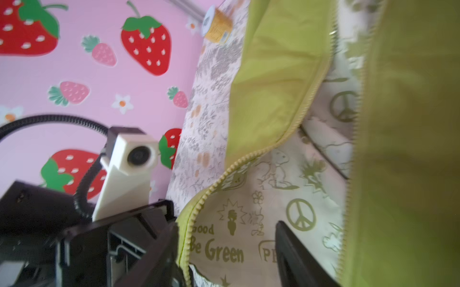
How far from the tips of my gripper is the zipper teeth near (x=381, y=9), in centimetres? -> approx. 20.4 centimetres
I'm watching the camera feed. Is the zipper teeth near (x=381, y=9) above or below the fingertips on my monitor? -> above
